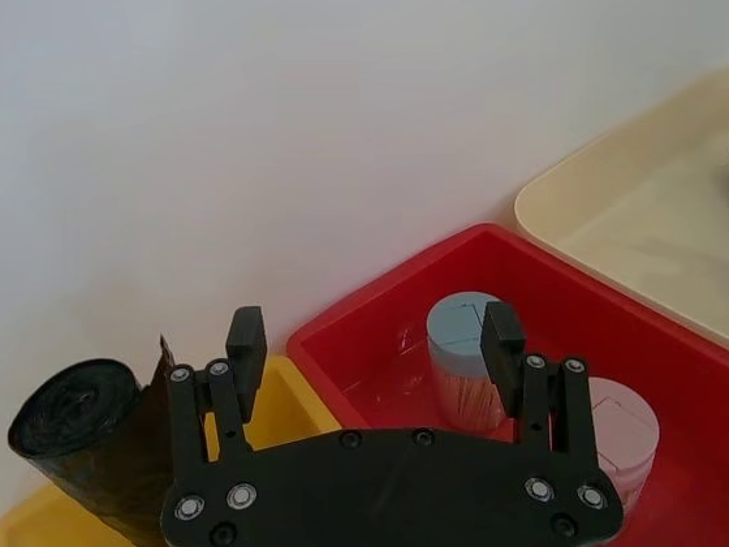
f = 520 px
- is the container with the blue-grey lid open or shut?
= shut
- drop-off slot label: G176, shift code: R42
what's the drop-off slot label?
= The drop-off slot label is G176.
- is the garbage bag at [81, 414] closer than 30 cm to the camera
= yes
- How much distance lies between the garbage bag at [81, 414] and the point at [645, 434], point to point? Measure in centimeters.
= 23
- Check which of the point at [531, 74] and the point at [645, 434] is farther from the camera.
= point at [531, 74]
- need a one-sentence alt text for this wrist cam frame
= A black gripper hovers over yellow and red bins holding a black roll and two small lidded containers, with a cream bin at the right.
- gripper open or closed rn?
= open
